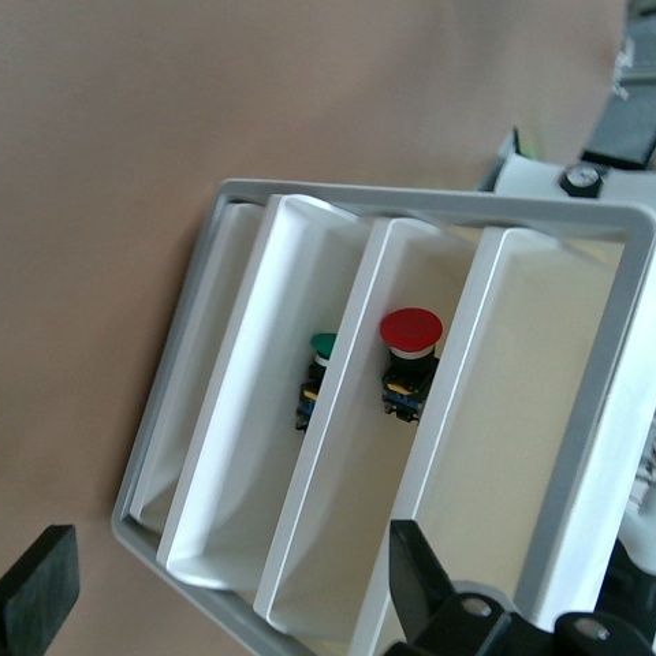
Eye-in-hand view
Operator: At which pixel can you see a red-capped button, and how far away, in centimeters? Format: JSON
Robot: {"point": [410, 342], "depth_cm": 33}
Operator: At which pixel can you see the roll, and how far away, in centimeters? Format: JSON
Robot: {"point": null, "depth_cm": null}
